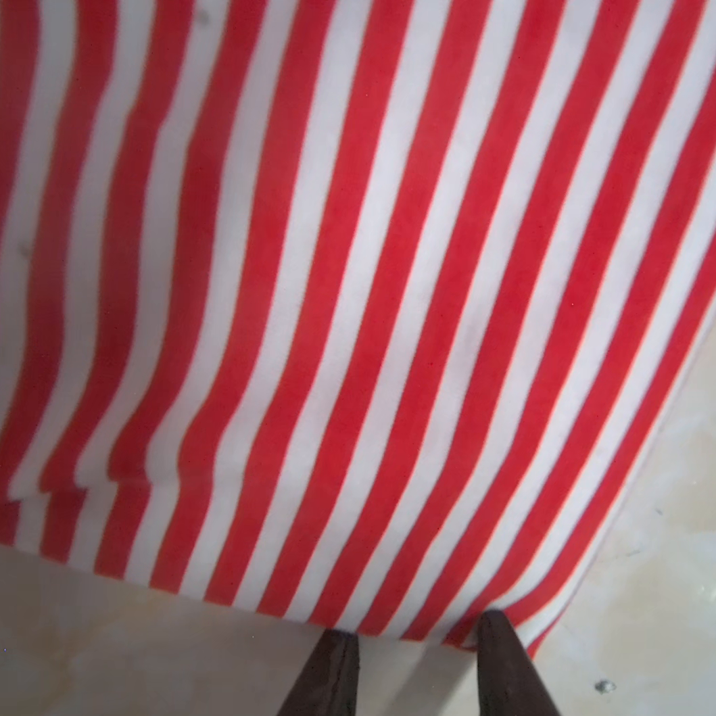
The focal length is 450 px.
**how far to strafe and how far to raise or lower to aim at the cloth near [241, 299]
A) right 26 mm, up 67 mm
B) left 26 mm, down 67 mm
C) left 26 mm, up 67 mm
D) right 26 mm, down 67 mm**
C

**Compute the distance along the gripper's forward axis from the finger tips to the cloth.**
10 mm

